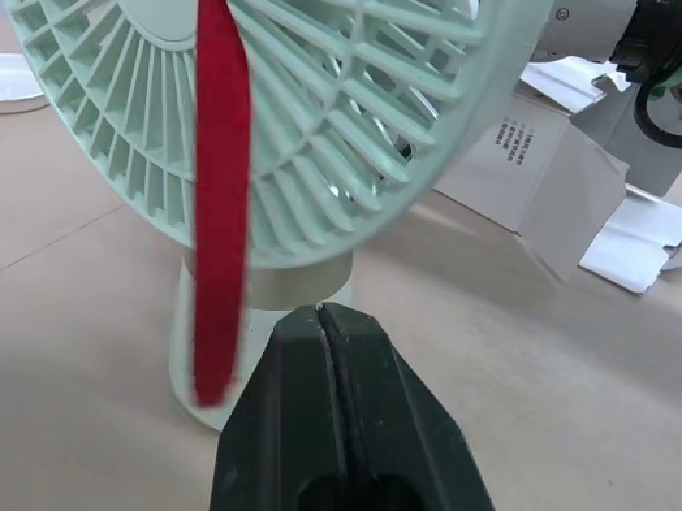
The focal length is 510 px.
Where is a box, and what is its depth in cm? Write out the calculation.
Pixel: (535, 176)
Edges: (505, 227), (576, 129)
Apparent span = √((576 - 505)² + (227 - 129)²) = 121 px
Actual span ≈ 7.6 cm
Distance = focal length × actual span / apparent span = 510 × 7.6 / 121 = 32.0 cm
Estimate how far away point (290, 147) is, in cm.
11.1
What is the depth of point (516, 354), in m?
0.26
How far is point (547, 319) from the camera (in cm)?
28.0
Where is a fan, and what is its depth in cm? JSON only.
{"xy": [379, 74], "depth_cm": 9.5}
